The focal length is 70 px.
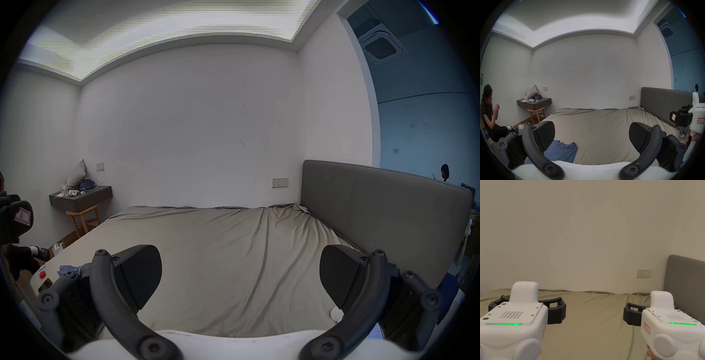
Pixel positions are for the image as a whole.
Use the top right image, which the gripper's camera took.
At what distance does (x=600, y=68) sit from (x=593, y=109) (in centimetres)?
91.9

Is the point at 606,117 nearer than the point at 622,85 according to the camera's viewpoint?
Yes

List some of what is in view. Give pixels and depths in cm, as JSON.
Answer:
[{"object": "bed", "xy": [601, 127], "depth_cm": 79.2}]

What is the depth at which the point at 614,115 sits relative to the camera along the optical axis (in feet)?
3.674

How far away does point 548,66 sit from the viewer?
1471mm

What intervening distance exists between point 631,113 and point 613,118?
1.382 ft

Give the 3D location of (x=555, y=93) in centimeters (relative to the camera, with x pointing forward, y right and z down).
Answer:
(152.3, -95.9, 7.8)

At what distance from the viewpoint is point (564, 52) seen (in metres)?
1.405

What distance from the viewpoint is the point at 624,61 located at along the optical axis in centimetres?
132.8

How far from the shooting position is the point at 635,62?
130.3 centimetres

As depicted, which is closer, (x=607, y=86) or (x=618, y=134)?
(x=618, y=134)

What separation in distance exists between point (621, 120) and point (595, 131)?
47.1 centimetres

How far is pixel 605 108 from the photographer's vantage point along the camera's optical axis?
146.8cm

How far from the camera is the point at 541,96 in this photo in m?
1.482

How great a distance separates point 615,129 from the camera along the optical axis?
74.0cm

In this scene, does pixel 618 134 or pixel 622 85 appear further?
pixel 622 85

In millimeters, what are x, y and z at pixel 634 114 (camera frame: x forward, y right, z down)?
(1066, 802, 460)

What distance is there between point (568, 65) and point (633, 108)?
72.12 inches
